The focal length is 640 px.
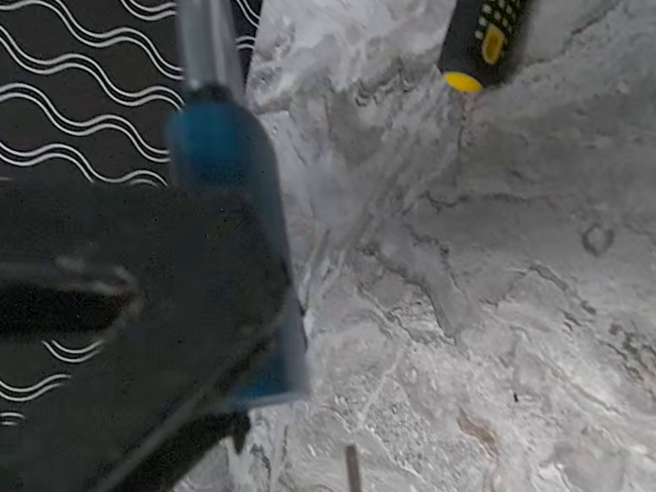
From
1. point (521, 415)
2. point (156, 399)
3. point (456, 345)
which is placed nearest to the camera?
point (156, 399)

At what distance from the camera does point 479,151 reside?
0.997 ft

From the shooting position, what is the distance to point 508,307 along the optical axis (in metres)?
0.262

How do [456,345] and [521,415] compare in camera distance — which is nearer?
[521,415]

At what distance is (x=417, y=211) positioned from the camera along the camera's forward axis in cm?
33.8

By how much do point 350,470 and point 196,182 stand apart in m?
0.289

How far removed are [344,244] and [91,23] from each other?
1.309 ft

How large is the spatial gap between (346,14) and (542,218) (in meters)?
0.270

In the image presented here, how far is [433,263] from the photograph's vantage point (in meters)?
0.314

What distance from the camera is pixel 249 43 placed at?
728 millimetres

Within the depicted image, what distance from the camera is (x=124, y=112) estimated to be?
675mm

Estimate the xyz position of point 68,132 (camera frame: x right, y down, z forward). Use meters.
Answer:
(-0.246, -0.097, 0.653)

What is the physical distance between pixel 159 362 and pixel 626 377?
183 mm

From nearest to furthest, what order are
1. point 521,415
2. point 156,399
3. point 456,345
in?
point 156,399, point 521,415, point 456,345

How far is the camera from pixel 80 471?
0.063 m

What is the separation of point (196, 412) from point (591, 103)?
22.4 cm

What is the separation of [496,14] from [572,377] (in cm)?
15.4

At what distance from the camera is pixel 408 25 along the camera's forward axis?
0.392 metres

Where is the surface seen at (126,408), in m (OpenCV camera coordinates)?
(-0.020, 0.016, 0.066)

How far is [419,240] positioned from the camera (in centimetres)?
33.1

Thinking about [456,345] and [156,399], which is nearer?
[156,399]

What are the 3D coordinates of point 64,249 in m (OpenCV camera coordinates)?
(-0.027, 0.001, 0.069)
